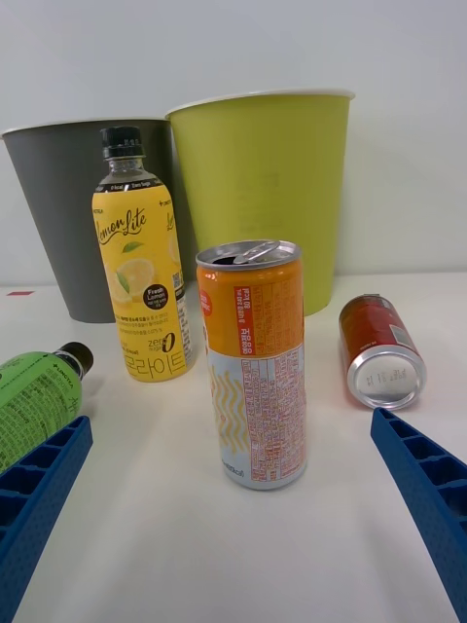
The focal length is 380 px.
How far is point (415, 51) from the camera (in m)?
0.449
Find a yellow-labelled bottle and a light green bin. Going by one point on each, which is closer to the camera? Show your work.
Yellow-labelled bottle: pixel (135, 224), depth ~ 28.5 cm
Light green bin: pixel (284, 165), depth ~ 36.4 cm
Comparison: 28.5 < 36.4
Closer to the camera: yellow-labelled bottle
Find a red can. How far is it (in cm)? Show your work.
Location: (378, 355)
Edges: (346, 369), (408, 337)
Apparent span = sqrt((408 - 346)**2 + (369 - 337)**2) = 70 px
True span ~ 4.9 cm
Depth = focal length * true span / apparent span = 380 * 4.9 / 70 = 26.6 cm
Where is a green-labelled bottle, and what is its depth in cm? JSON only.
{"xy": [34, 399], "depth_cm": 23.6}
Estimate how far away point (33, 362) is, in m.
0.256
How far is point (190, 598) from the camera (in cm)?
16.7
